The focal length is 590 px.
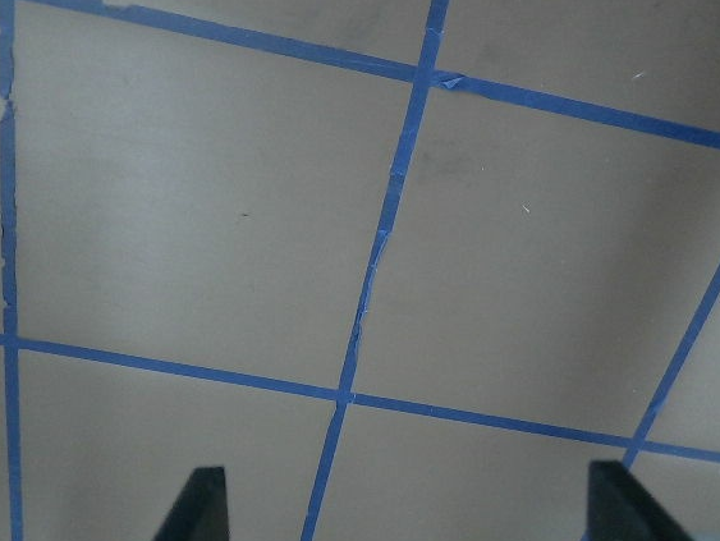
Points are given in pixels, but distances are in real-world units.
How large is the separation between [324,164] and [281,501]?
0.286 metres

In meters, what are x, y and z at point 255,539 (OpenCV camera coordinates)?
(-0.090, 0.229, 0.509)

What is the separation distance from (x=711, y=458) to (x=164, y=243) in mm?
454

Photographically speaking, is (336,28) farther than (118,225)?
No

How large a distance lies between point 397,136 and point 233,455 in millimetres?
280

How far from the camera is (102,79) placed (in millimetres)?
351

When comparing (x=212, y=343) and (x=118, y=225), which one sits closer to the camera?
(x=118, y=225)

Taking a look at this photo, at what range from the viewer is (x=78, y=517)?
0.495m

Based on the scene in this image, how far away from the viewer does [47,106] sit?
357mm

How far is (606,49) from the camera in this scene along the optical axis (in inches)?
13.68

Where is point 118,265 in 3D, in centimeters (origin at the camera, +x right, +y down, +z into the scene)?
(-16.3, -0.3, 40.1)

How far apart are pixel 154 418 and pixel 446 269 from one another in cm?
25.0

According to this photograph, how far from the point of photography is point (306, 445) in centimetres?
46.7

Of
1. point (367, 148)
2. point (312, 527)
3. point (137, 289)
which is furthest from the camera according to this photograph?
point (312, 527)

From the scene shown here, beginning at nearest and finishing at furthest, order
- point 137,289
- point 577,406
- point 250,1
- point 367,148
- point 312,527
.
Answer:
1. point 250,1
2. point 367,148
3. point 137,289
4. point 577,406
5. point 312,527

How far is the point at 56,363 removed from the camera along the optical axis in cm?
43.3

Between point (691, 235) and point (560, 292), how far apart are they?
0.092 m

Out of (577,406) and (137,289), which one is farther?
(577,406)

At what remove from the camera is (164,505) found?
1.612 ft

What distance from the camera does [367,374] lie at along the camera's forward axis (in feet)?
1.443

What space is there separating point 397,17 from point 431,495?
0.366m

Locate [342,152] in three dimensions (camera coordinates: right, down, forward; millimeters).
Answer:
(-11, -74, 371)

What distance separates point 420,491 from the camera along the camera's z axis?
489mm
